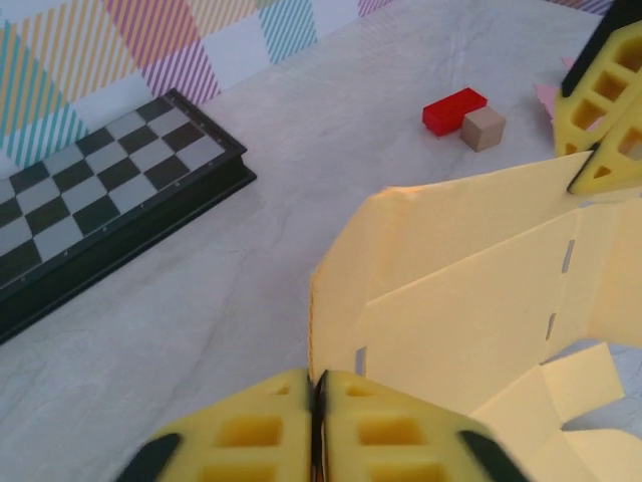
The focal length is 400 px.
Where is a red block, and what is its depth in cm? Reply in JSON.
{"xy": [454, 108], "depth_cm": 42.7}
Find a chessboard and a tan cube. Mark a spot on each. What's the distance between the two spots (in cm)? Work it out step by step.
Chessboard: at (100, 192), depth: about 40.2 cm
Tan cube: at (484, 128), depth: about 39.2 cm
Difference in the image plane: about 39.4 cm
Depth difference = 40.2 - 39.2 = 1.0 cm
Total distance = sqrt(difference in the image plane^2 + depth difference^2) = sqrt(39.4^2 + 1.0^2) = 39.4 cm
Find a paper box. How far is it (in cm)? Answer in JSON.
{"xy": [470, 270], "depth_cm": 15.0}
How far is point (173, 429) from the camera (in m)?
0.06
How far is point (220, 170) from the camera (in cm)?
40.6
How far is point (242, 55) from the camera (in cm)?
54.3
